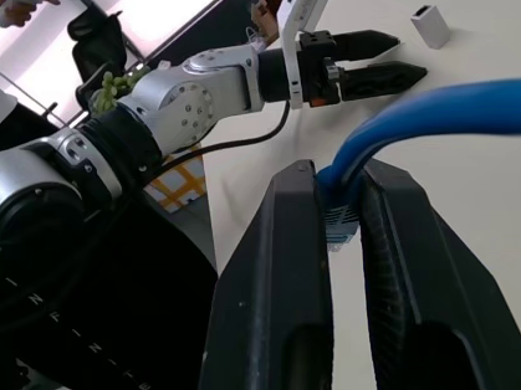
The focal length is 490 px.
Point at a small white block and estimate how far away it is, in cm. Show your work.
Pixel: (430, 24)
Opposite edges: (421, 9), (443, 45)
Size in the image = √((443 − 421)² + (45 − 9)²) = 42 px
Physical size ≈ 3.9 cm
Distance from the camera = focal length × physical size / size in the image = 490 × 3.9 / 42 = 45.5 cm
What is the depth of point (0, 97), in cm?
92.8
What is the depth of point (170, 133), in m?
0.39
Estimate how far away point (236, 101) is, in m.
0.43
